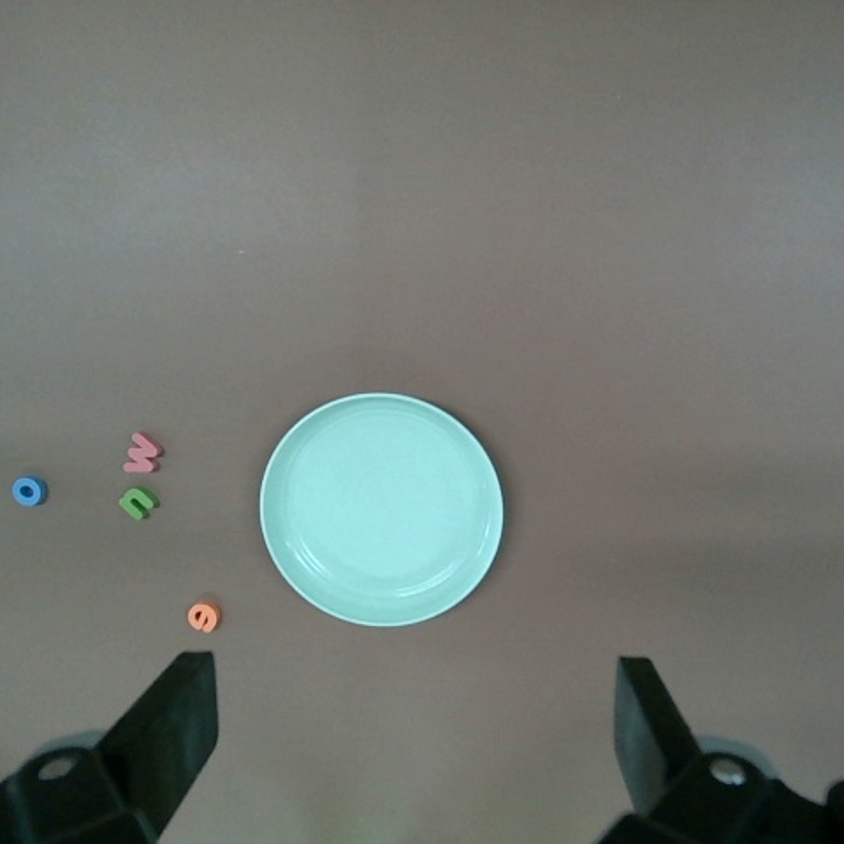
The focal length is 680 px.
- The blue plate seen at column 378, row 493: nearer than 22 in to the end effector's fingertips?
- yep
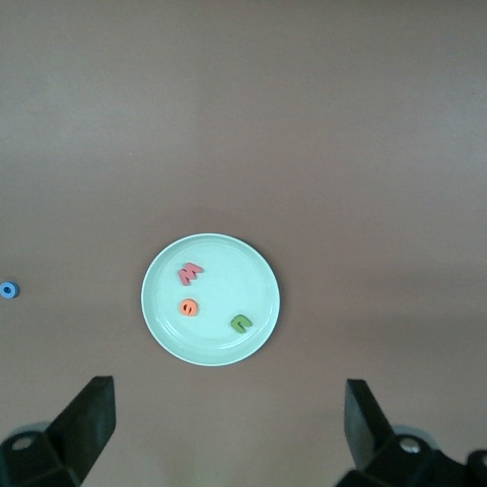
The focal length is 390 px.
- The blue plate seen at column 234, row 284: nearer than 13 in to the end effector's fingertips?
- nope
